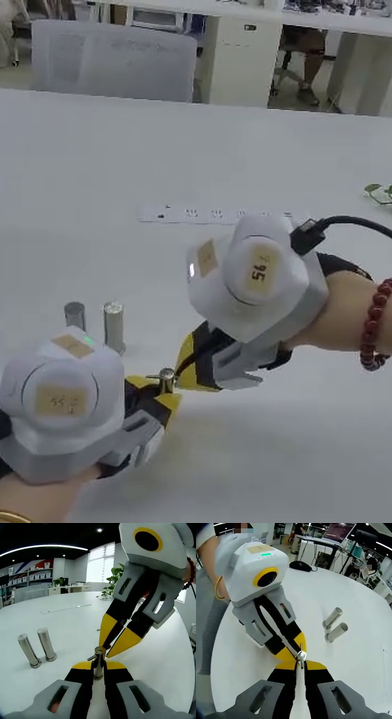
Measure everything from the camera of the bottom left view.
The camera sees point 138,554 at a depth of 0.07 metres.
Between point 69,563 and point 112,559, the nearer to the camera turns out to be point 112,559.
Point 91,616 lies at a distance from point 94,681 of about 0.27 metres.
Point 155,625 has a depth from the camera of 0.08 metres.
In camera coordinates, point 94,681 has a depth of 0.11 metres.
